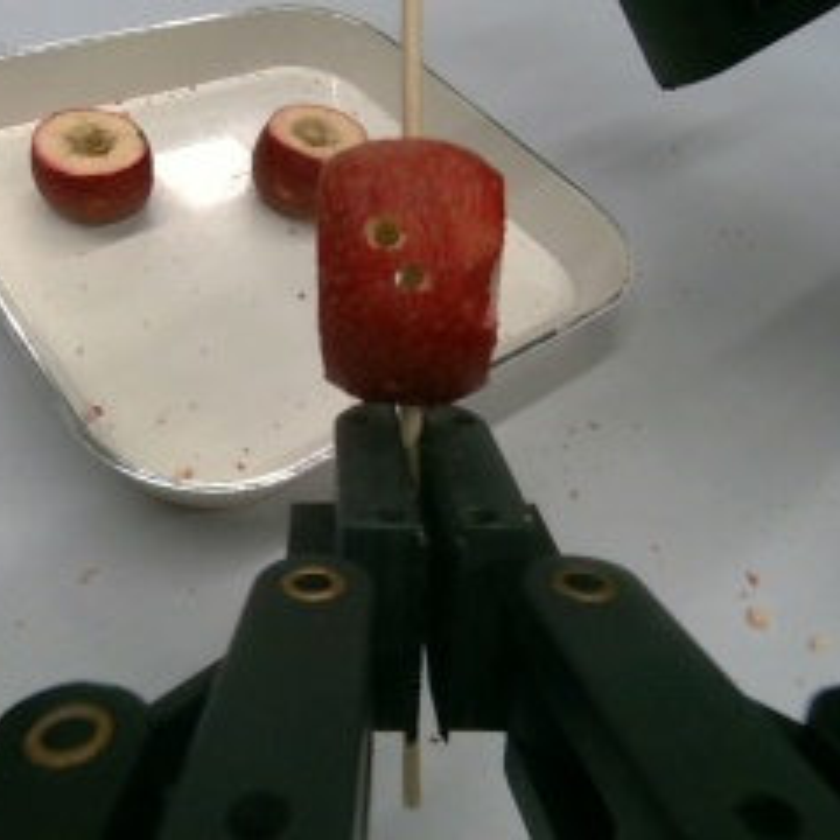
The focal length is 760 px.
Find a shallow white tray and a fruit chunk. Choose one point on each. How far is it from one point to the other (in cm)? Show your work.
Shallow white tray: at (159, 306), depth ≈ 18.0 cm
Fruit chunk: at (411, 236), depth ≈ 7.4 cm
Offset in the image plane ≈ 4.9 cm
Depth offset = 18.0 − 7.4 = 10.6 cm
Straight-line distance = √(offset in the image plane² + depth offset²) = √(4.9² + 10.6²) = 11.7 cm
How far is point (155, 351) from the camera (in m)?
0.172
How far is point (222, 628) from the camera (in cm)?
13.9
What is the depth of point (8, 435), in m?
0.156
